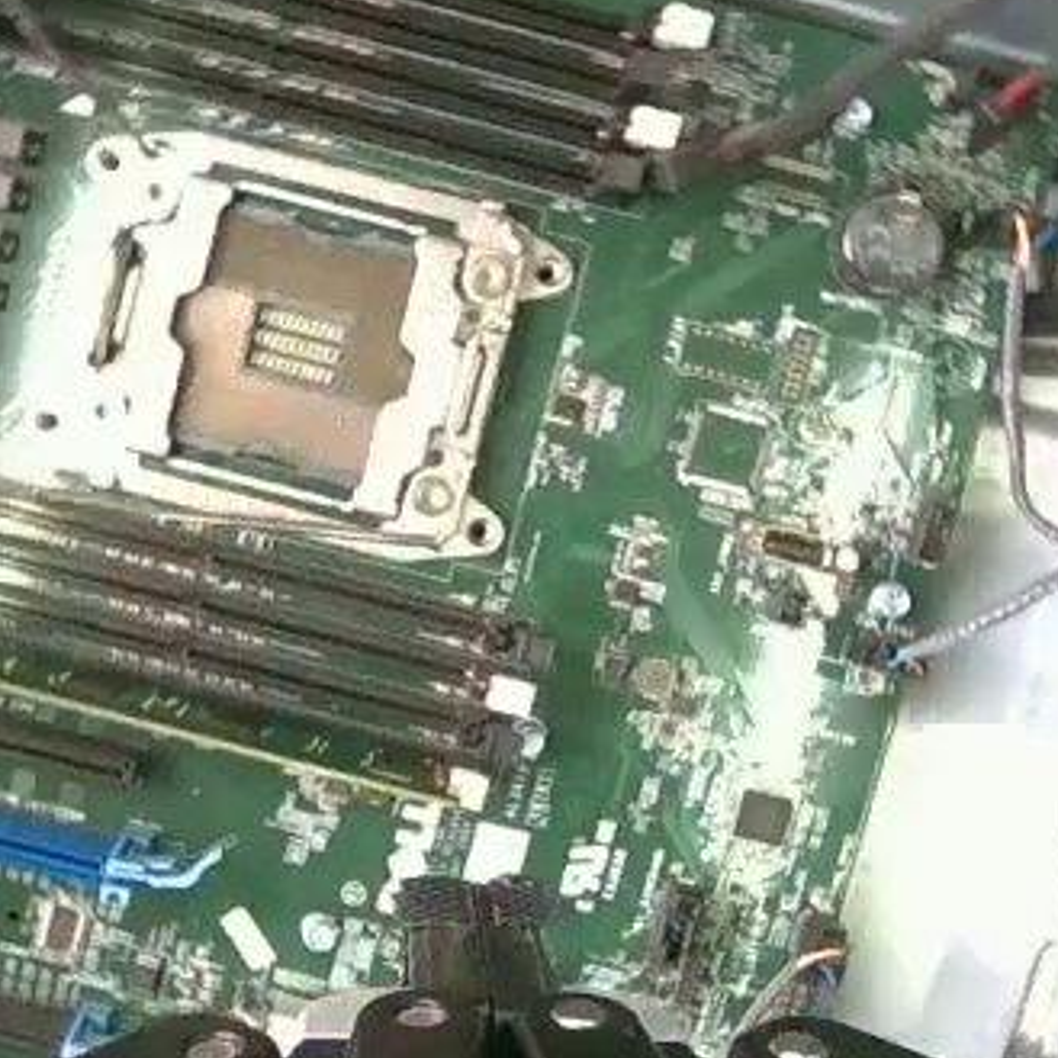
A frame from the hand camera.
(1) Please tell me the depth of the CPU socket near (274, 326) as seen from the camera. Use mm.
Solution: approximately 261 mm
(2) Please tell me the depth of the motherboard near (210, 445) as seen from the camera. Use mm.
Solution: approximately 263 mm
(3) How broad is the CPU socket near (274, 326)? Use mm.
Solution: approximately 95 mm
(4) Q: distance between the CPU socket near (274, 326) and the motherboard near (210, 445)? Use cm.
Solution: approximately 2.8 cm
